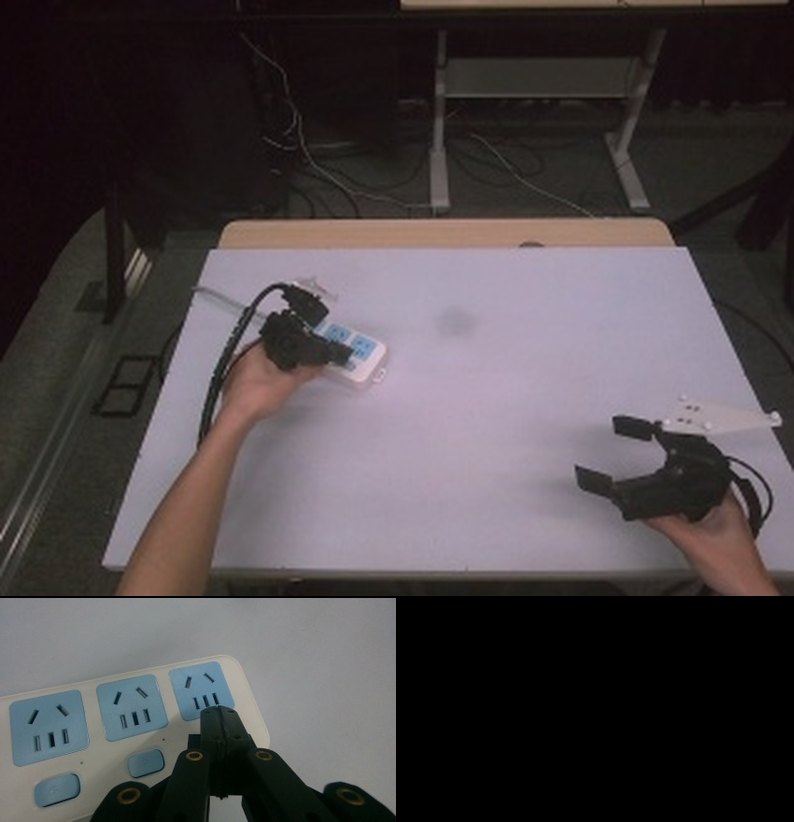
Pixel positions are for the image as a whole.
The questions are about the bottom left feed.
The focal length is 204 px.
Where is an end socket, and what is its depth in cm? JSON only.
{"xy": [202, 690], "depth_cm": 12.5}
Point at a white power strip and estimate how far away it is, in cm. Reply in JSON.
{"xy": [94, 738], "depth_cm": 10.5}
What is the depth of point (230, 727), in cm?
8.4
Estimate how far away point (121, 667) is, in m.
0.154
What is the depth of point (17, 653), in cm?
14.4
